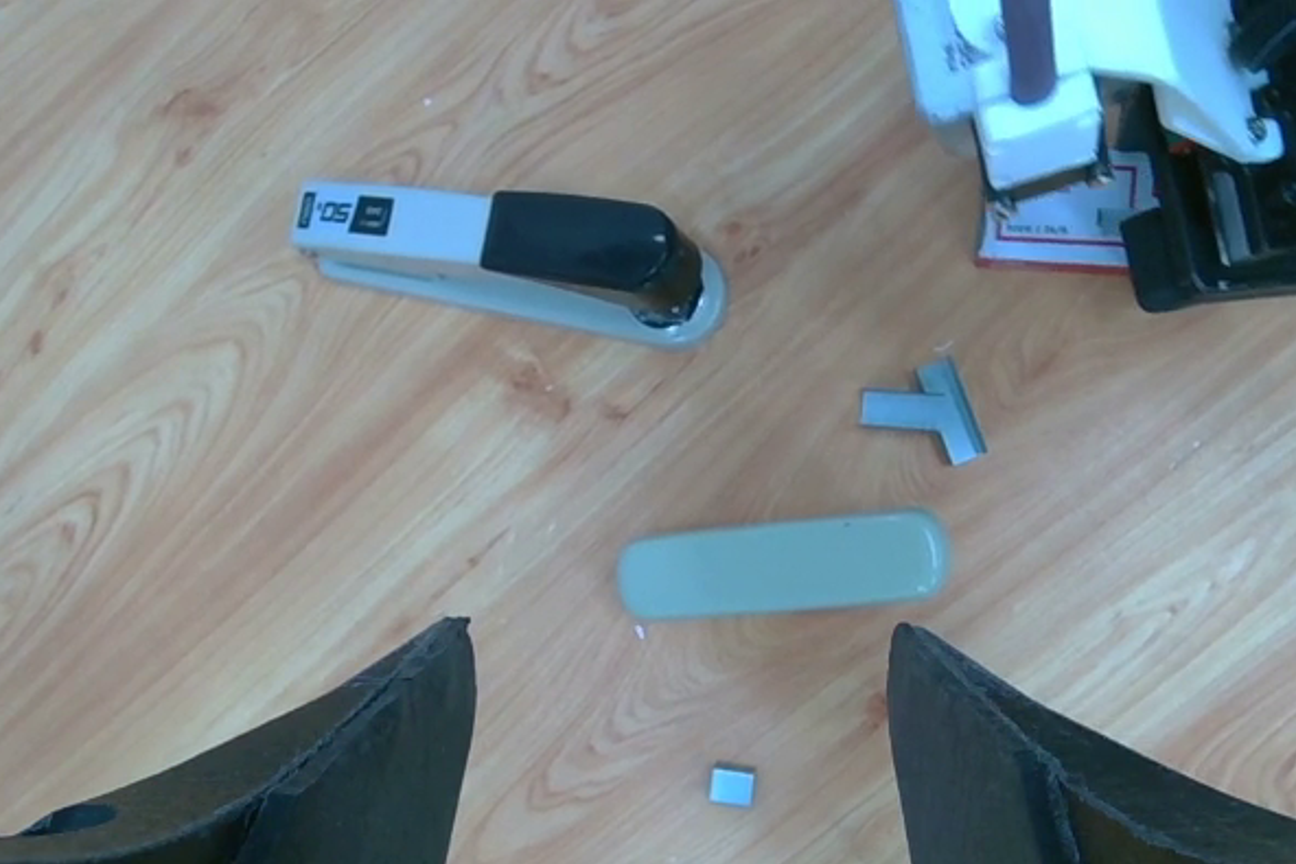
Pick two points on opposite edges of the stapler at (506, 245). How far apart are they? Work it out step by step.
Actual size: about 15.1 cm
Edges: (298, 202), (724, 291)
Size in the image = sqrt((724 - 298)^2 + (291 - 202)^2) = 435 px
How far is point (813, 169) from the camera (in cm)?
33.5
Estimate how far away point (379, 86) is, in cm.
35.8
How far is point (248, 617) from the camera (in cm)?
36.5
